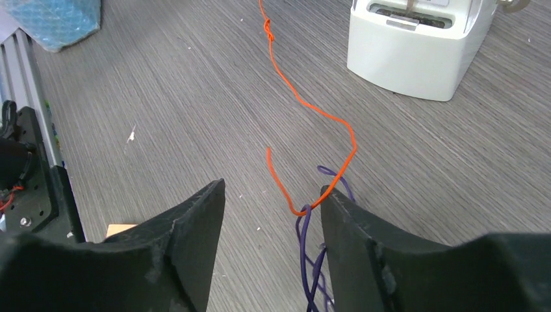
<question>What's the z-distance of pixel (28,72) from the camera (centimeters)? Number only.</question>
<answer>45.0</answer>
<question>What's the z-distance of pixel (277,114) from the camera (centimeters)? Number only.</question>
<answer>27.2</answer>
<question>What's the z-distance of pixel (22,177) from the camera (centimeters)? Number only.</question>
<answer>34.2</answer>
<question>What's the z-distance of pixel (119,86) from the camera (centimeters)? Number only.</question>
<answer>36.5</answer>
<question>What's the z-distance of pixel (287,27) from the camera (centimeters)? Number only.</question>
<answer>30.2</answer>
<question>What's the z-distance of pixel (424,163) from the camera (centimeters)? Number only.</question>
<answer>21.5</answer>
